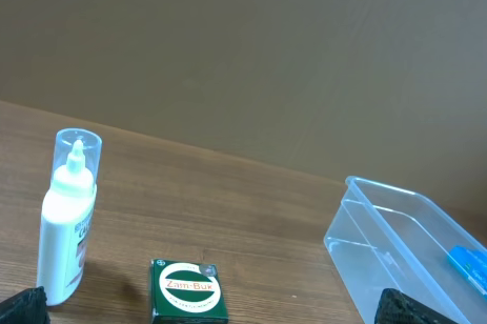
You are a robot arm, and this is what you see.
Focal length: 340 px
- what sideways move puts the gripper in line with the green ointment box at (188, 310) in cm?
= left 2.1
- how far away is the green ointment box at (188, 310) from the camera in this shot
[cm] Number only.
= 27.9
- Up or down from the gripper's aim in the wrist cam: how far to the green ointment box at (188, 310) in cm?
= down 14.3
